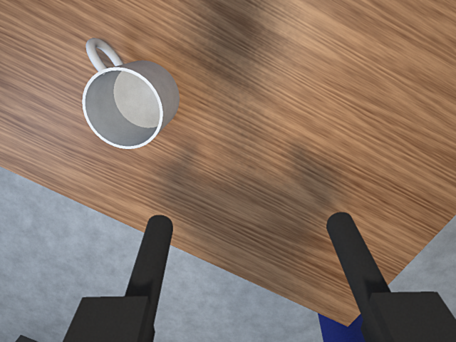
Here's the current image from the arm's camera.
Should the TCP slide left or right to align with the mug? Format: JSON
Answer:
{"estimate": "left"}
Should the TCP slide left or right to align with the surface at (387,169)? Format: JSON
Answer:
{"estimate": "right"}
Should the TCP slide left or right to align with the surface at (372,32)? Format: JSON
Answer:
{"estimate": "right"}
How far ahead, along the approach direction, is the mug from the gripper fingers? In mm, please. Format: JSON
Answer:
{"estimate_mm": 295}
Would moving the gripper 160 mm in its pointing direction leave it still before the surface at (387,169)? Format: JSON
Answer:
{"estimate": true}
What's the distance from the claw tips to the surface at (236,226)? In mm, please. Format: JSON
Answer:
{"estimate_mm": 345}
